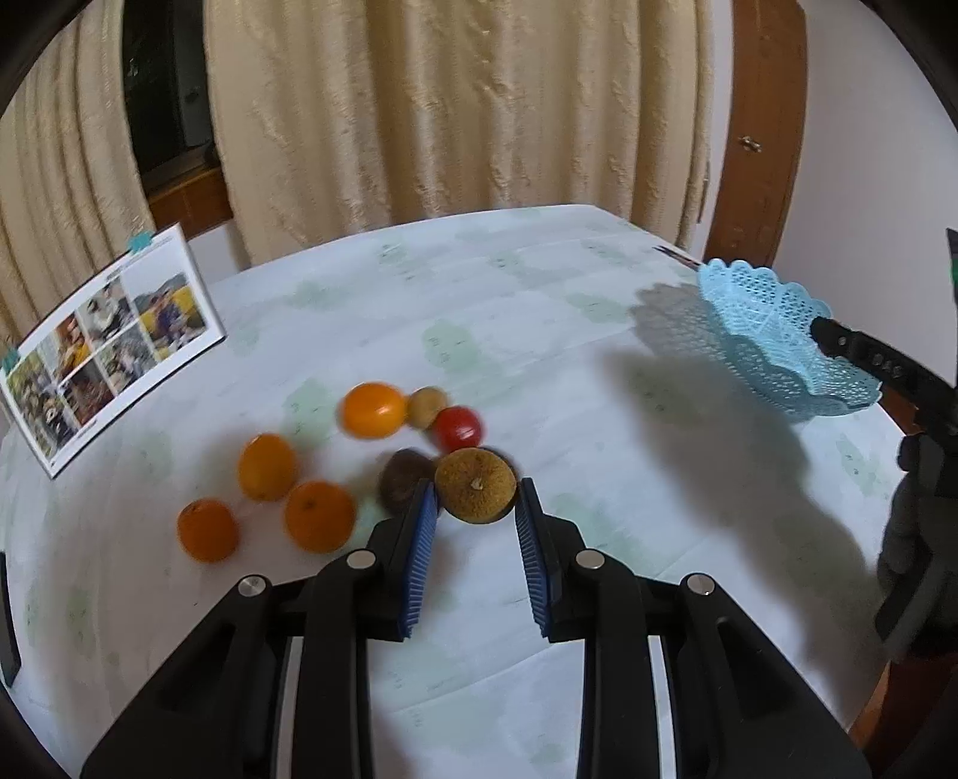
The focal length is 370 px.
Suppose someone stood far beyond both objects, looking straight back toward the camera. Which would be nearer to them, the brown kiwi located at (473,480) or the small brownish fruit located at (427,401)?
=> the small brownish fruit
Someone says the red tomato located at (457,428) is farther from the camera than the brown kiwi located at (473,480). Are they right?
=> yes
